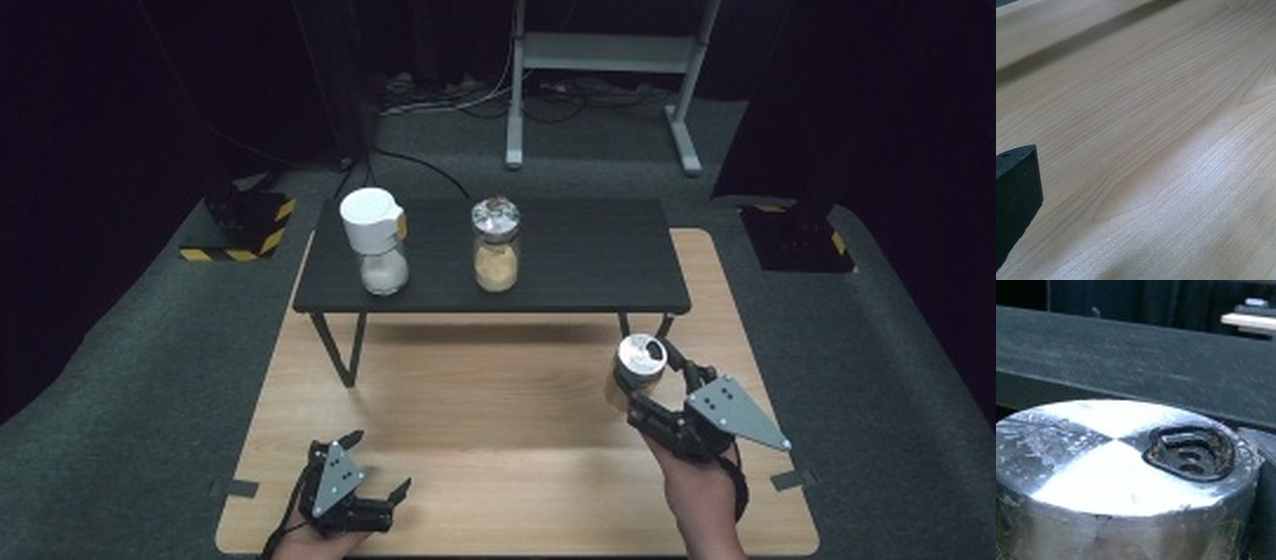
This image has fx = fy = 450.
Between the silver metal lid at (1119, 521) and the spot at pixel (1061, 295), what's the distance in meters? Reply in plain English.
Around 1.62 m.

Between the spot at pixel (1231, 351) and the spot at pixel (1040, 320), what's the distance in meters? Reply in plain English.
Around 0.15 m.

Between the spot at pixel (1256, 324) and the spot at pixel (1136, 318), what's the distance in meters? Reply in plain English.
Around 0.78 m.

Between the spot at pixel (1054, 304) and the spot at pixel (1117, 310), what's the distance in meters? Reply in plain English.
Around 0.34 m.

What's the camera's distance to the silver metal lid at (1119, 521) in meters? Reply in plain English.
That's 0.06 m.

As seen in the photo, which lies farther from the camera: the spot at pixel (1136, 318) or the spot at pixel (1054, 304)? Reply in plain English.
The spot at pixel (1136, 318), it's more distant.

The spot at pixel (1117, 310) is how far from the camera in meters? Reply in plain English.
Its depth is about 1.85 m.

